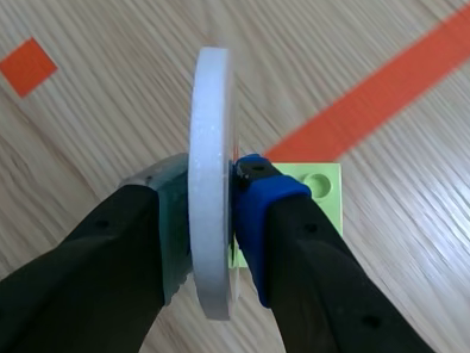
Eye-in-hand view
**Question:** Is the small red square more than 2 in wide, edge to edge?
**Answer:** No

